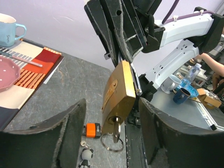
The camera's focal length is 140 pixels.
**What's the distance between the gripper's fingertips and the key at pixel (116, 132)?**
That's about 0.037 m.

